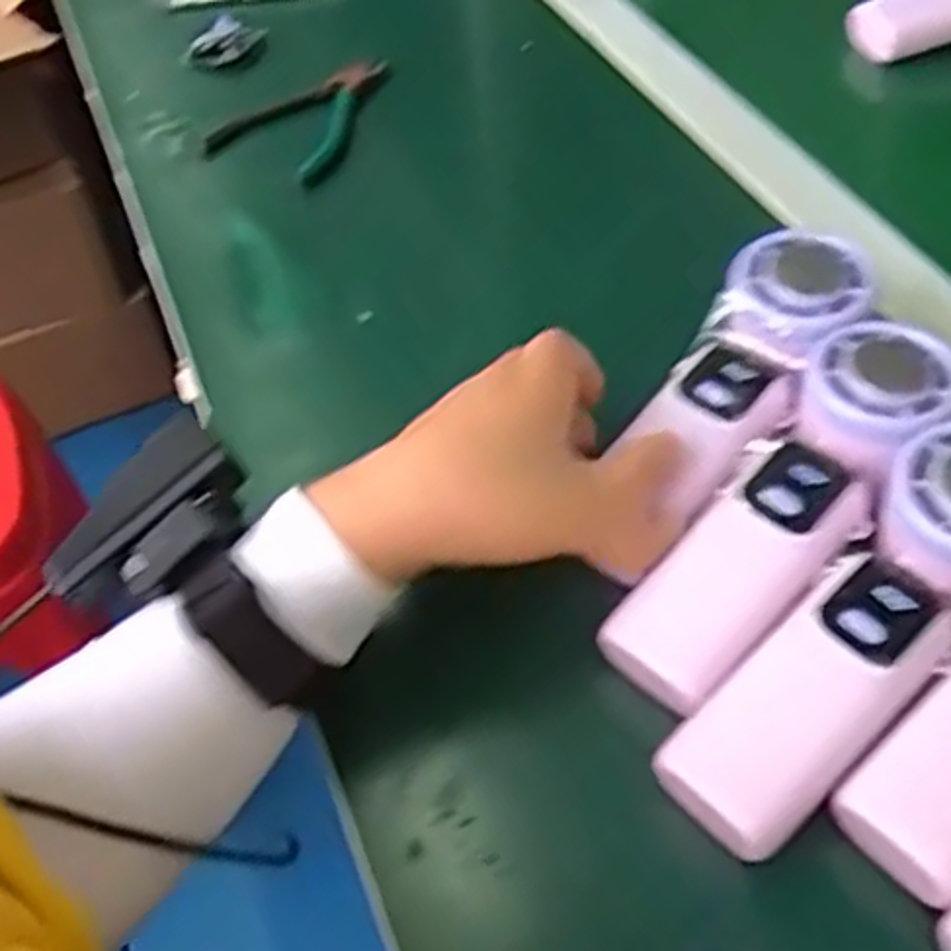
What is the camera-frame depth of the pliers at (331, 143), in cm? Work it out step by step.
Opposite edges: (203, 155), (388, 69)
Real size across the view ≈ 12.1 cm
Apparent size = √((388 − 203)² + (155 − 69)²) = 204 px
Focal length ≈ 1130 px
Distance from the camera = focal length × real size / apparent size = 1130 × 12.1 / 204 = 67.0 cm
